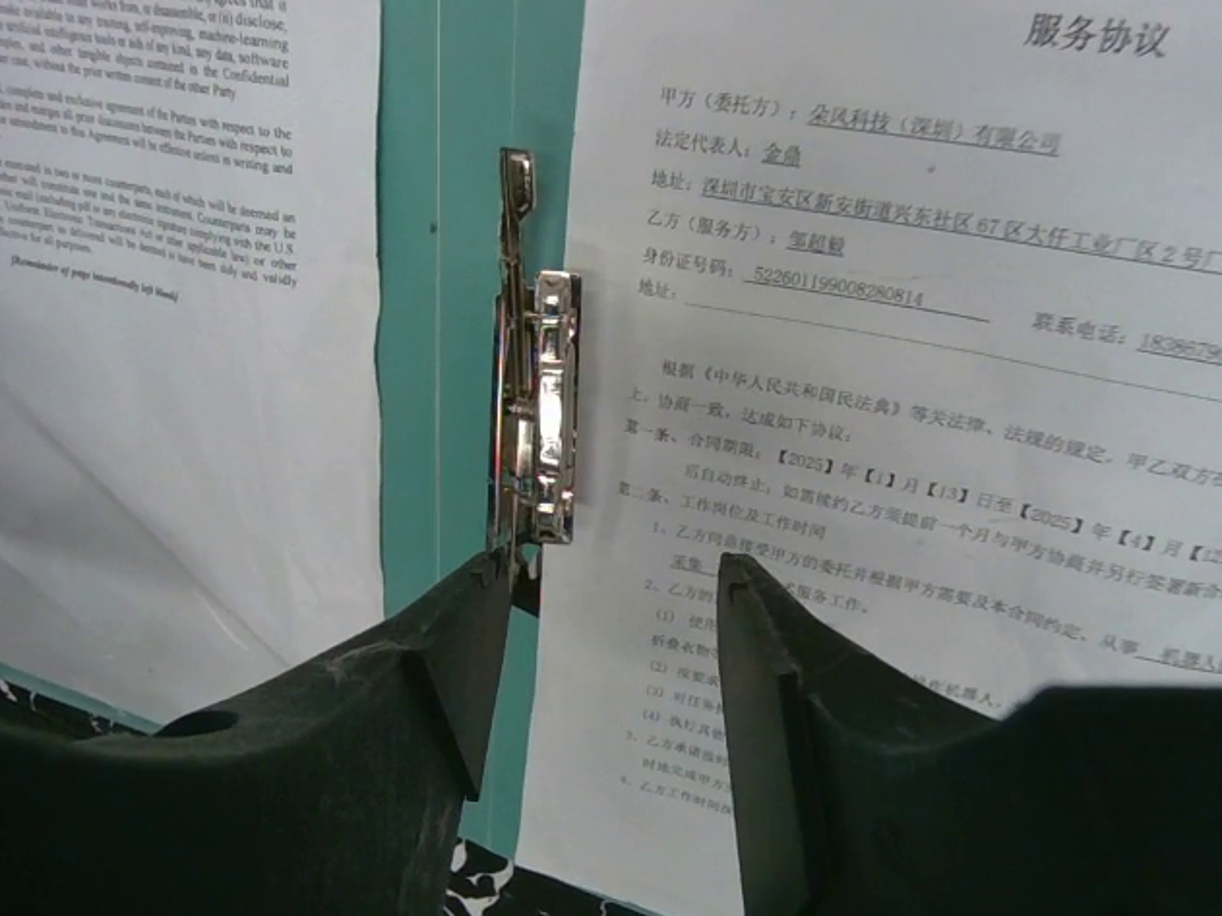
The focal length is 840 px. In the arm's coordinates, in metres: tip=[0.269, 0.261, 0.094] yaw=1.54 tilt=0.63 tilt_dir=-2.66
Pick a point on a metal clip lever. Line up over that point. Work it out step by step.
Metal clip lever: pixel (537, 310)
Going straight down, the gripper lands at: (713, 451)
Gap right in the image ≈ -0.045 m
Gap up in the image ≈ 0.035 m
Image right, in the arm's axes = (cos(yaw), sin(yaw)) = (cos(1.54), sin(1.54)) = (0.031, 1.000)
Image up, in the arm's axes = (-sin(yaw), cos(yaw)) = (-1.000, 0.031)
Move = gap right * image right + gap up * image up = -0.045 * (0.031, 1.000) + 0.035 * (-1.000, 0.031) = (-0.036, -0.044) m
New position = tip + move = (0.269, 0.261) + (-0.036, -0.044) = (0.233, 0.217) m
Distance to move = sqrt((-0.036)^2 + (-0.044)^2) = 0.057 m
Lined up already (within 0.02 m)? 0.057 >= 0.02, so no
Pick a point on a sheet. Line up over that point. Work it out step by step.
Sheet: pixel (1015, 256)
Going straight down, the gripper lands at: (713, 451)
Gap right in the image ≈ 0.065 m
Gap up in the image ≈ 0.050 m
Image right, in the arm's axes = (cos(yaw), sin(yaw)) = (cos(1.54), sin(1.54)) = (0.031, 1.000)
Image up, in the arm's axes = (-sin(yaw), cos(yaw)) = (-1.000, 0.031)
Move = gap right * image right + gap up * image up = 0.065 * (0.031, 1.000) + 0.050 * (-1.000, 0.031) = (-0.048, 0.067) m
New position = tip + move = (0.269, 0.261) + (-0.048, 0.067) = (0.221, 0.328) m
Distance to move = sqrt((-0.048)^2 + 0.067^2) = 0.082 m
Lined up already (within 0.02 m)? 0.082 >= 0.02, so no
